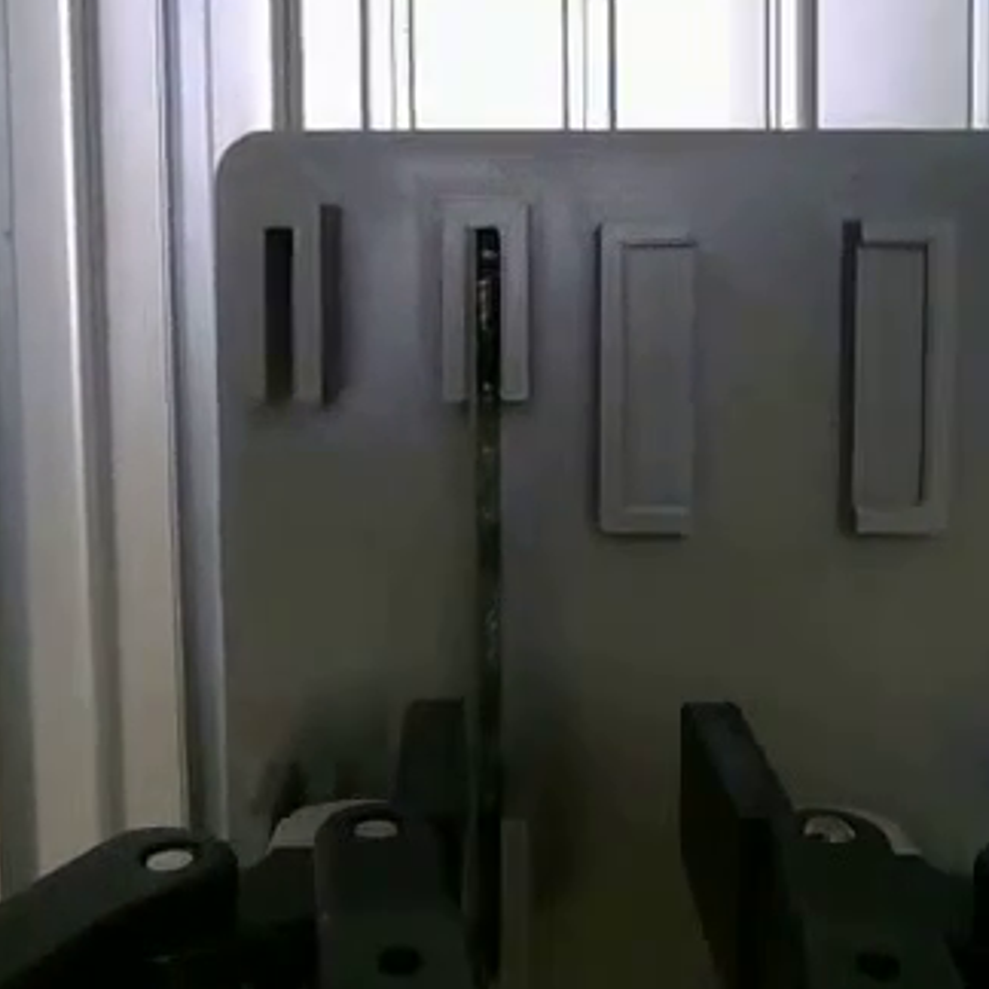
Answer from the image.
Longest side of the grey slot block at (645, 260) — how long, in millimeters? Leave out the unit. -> 56
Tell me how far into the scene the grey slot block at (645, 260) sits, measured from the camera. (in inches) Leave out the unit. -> 8.7
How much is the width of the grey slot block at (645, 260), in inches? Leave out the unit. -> 0.7
